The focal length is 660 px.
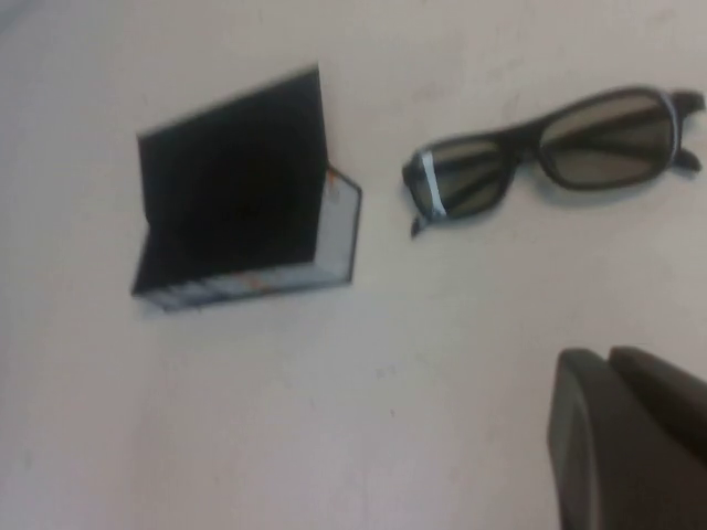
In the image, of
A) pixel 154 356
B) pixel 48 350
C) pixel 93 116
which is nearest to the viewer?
pixel 154 356

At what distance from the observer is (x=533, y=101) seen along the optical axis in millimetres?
377

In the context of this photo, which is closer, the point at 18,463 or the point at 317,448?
the point at 317,448

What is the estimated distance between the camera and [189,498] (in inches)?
16.32

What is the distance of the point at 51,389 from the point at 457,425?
390mm

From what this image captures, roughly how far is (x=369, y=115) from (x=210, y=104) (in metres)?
0.20

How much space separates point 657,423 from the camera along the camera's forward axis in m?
0.09

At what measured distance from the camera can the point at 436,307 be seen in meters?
0.36

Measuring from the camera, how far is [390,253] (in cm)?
39.5

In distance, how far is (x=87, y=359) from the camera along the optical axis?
55.2 centimetres

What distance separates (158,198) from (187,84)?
207 millimetres

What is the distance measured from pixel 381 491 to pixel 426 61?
0.904 ft

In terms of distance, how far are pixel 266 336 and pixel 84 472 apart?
0.607 feet

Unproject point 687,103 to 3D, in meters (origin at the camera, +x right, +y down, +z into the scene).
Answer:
(0.162, -0.080, 0.316)

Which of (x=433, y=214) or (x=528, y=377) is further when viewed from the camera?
(x=433, y=214)

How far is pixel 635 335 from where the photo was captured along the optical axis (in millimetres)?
291

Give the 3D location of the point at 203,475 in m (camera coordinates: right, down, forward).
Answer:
(-0.087, 0.126, 0.415)

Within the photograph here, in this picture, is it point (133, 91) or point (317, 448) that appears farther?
point (133, 91)

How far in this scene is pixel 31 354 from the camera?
0.61m

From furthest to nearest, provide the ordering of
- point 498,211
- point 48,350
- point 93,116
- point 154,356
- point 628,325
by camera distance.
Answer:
point 93,116
point 48,350
point 154,356
point 498,211
point 628,325

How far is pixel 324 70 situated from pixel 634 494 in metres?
0.47

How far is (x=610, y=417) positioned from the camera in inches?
3.61

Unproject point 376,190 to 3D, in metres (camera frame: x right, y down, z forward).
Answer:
(0.020, -0.052, 0.424)
